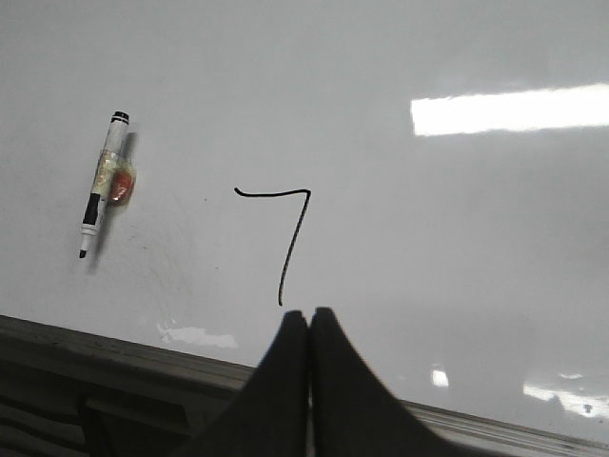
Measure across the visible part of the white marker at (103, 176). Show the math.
True span ≈ 13.4 cm
Edge pixels: (82, 257), (121, 112)
Span in pixels = √((121 − 82)² + (257 − 112)²) = 150 px
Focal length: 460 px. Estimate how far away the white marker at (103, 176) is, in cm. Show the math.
Distance from the camera = focal length × true span ÷ span in pixels = 460 × 13.4 ÷ 150 = 41.1 cm
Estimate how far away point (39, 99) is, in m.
0.511
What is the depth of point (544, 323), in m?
0.284
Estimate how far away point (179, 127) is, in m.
0.433
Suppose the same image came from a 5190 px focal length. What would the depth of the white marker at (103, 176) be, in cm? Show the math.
Distance from the camera = focal length × true span ÷ span in pixels = 5190 × 13.4 ÷ 150 = 463.6 cm
